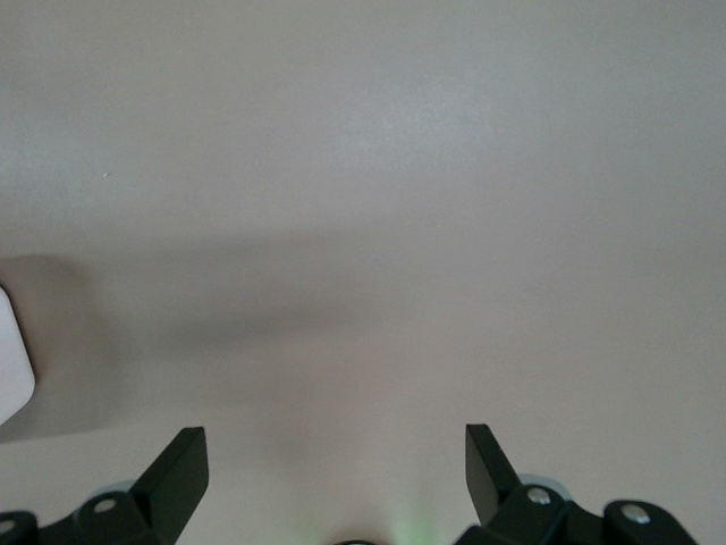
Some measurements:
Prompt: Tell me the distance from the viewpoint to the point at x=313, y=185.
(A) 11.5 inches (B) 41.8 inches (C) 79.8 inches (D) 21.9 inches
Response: D

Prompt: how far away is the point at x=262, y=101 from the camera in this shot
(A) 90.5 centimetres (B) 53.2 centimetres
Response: B

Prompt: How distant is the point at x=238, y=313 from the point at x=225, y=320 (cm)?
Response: 2.1 centimetres

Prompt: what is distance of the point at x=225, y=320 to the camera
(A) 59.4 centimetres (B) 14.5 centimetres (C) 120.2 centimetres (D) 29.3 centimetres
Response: A

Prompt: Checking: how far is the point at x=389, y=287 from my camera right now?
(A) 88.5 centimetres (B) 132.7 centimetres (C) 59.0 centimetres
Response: C

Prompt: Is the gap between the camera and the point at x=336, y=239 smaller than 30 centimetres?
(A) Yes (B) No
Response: B

